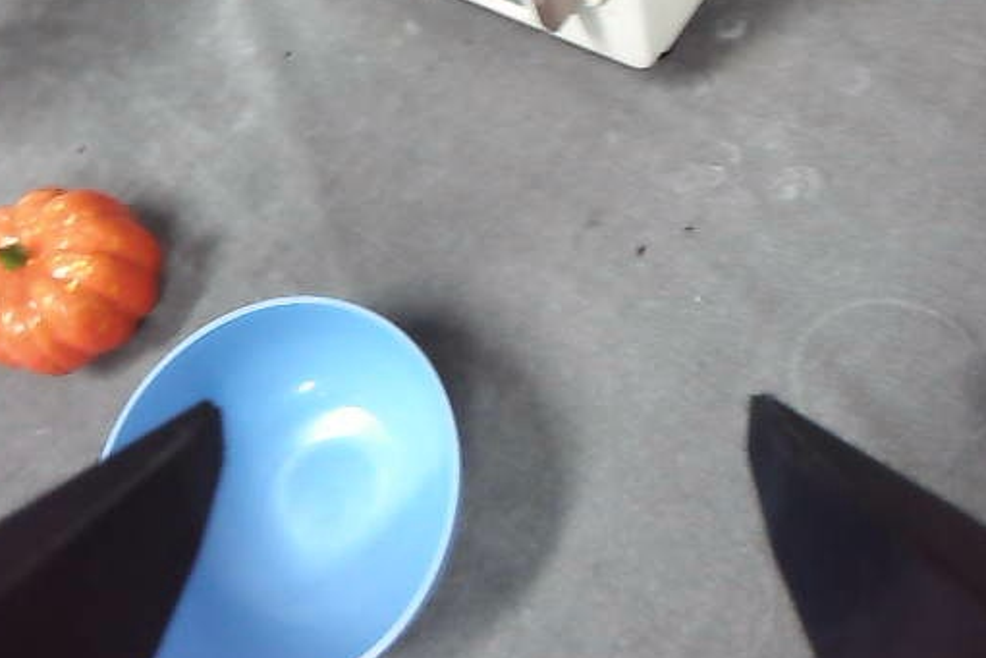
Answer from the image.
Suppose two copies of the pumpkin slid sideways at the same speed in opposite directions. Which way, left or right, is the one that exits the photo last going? right
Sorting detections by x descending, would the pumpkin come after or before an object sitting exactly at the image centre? after
